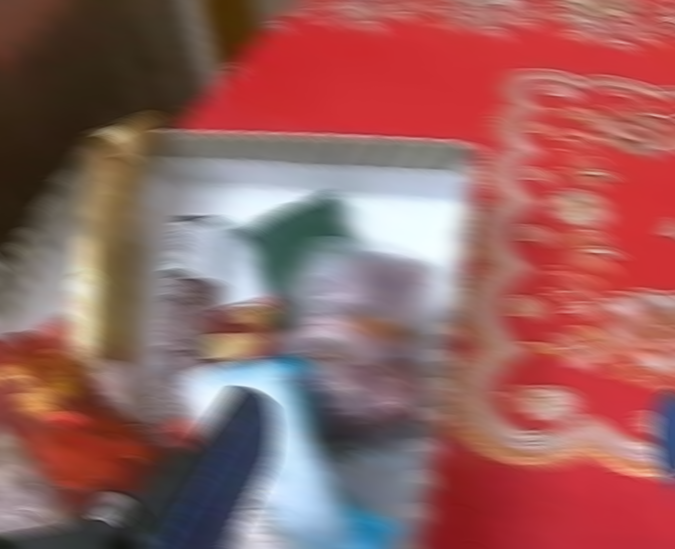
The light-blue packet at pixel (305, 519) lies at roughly 0.15 metres from the camera.
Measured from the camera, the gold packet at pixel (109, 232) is 0.25 metres away.
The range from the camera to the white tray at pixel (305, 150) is 0.28 metres.
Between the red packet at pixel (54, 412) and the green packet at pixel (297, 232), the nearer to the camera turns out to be the red packet.
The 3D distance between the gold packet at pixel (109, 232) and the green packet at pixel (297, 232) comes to 0.09 metres.
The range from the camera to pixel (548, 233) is 0.26 metres.
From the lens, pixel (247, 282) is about 0.26 metres away.
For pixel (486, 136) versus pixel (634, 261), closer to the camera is pixel (634, 261).
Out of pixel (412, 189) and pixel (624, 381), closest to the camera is pixel (624, 381).
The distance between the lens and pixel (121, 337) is 0.23 metres.
